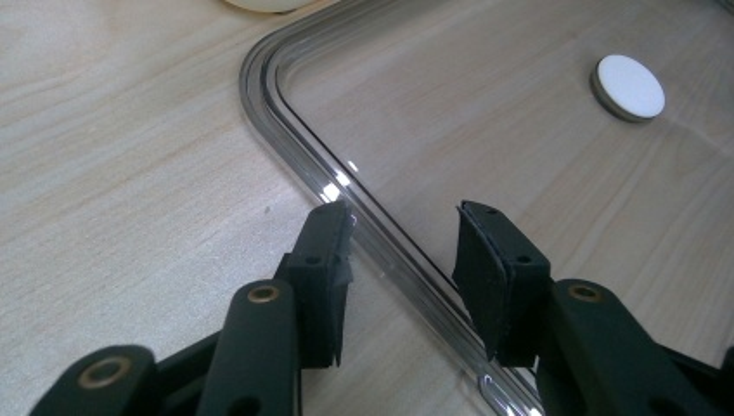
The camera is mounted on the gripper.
How much distance separates the camera from point (509, 182)?
approximately 5.6 inches
Guess how far point (319, 188) is from the lens.
approximately 4.8 inches
I want to know how far point (599, 155) is from the camera.
approximately 6.3 inches
How far off is point (712, 54) from point (319, 188)?
approximately 9.7 inches
Let me know the depth of point (677, 278).
approximately 5.7 inches
